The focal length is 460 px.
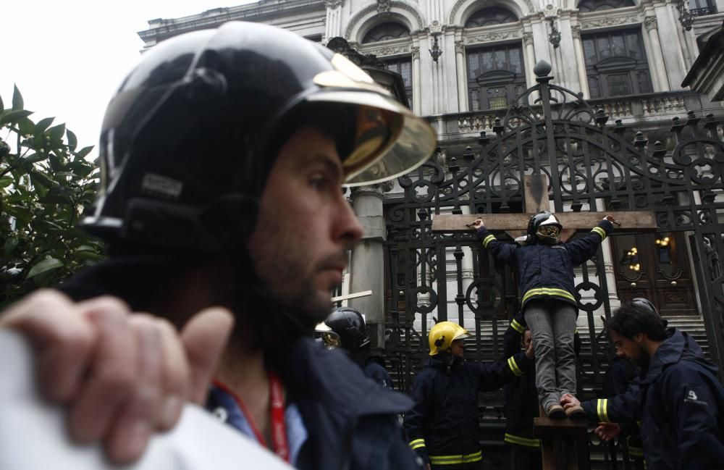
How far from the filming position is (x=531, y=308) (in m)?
4.41

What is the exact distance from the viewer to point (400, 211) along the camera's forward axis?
5805 mm

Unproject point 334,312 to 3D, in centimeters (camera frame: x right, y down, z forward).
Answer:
(-30, 84, 501)

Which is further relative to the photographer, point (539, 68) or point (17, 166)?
point (539, 68)

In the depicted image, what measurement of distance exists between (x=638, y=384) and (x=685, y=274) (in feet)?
32.3

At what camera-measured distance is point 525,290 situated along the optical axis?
4.48 m

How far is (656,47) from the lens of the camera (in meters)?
15.1

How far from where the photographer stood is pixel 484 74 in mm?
16188

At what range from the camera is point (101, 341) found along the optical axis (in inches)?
17.5

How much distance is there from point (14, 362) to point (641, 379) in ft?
13.7

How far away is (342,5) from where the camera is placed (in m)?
18.2

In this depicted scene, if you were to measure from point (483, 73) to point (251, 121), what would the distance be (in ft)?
55.4

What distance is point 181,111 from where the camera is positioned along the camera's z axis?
0.91 meters

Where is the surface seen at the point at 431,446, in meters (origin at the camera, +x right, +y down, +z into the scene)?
(0.61, 1.86, 4.07)

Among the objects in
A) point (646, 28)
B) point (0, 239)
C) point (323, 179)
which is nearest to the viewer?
point (323, 179)

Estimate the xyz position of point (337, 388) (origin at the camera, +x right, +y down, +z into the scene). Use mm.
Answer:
(-56, 354, 1068)

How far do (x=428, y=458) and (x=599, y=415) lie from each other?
4.73 ft

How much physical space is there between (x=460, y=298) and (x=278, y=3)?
1752 cm

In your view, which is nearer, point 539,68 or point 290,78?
point 290,78

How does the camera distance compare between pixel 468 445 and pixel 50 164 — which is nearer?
pixel 50 164

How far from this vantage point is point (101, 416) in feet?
1.42

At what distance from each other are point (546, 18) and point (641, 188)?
1295 cm

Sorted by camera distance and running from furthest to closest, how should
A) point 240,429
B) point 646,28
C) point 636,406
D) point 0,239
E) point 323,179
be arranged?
1. point 646,28
2. point 636,406
3. point 0,239
4. point 323,179
5. point 240,429
